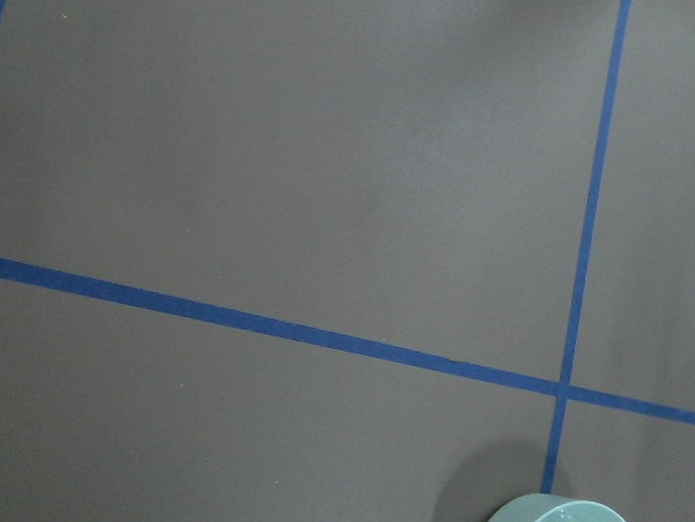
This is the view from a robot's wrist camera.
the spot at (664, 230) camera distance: 418 mm
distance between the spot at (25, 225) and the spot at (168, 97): 101 mm
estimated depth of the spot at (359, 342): 328 mm
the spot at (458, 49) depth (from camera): 359 mm
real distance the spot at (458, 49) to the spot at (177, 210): 215 mm
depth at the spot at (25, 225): 270 mm
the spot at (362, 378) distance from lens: 329 mm
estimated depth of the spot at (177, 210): 295 mm
